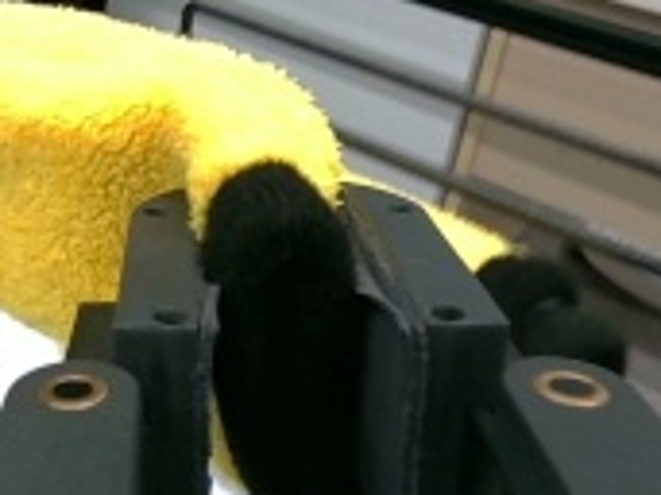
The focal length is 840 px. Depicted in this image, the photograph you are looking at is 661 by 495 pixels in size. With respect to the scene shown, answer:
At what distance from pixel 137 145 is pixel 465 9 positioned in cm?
98.8

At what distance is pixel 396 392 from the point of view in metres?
0.079

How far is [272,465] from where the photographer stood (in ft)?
0.290

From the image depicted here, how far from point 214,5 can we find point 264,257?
1667mm

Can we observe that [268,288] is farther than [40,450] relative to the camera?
Yes

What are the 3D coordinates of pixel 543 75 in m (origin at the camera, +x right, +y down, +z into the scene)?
(0.332, -0.277, 1.402)

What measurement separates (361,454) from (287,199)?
0.027 meters

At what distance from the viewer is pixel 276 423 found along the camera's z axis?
87 mm

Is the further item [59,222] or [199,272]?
[59,222]

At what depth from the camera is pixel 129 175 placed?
120 millimetres

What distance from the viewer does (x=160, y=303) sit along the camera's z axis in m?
0.076

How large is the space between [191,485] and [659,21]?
4.234 feet

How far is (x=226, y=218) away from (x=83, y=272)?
0.196 feet

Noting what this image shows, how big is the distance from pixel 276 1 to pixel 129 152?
1.536 m

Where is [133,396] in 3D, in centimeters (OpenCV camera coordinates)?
(-1.6, 1.2, 6.6)

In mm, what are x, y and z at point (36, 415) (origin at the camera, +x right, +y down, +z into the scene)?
(-22, 13, 62)

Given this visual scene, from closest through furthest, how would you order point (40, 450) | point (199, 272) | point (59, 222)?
point (40, 450), point (199, 272), point (59, 222)

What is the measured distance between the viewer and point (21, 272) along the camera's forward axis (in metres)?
0.146

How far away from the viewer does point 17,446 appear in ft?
0.192

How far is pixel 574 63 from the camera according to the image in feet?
4.477

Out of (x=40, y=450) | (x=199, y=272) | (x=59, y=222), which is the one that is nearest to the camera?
(x=40, y=450)

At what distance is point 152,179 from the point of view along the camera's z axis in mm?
119
